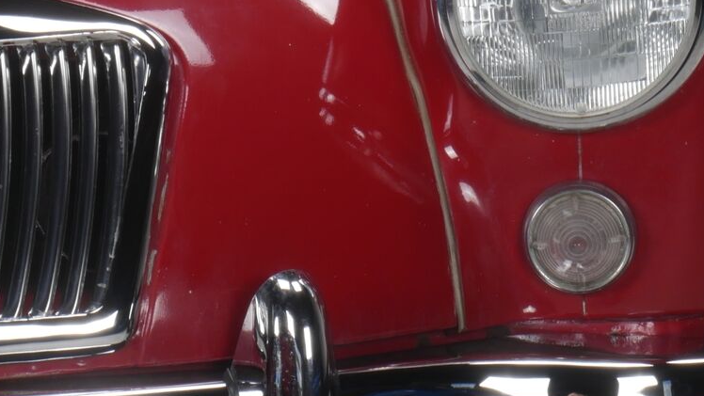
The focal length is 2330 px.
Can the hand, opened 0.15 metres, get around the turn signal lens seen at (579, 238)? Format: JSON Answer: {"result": true}
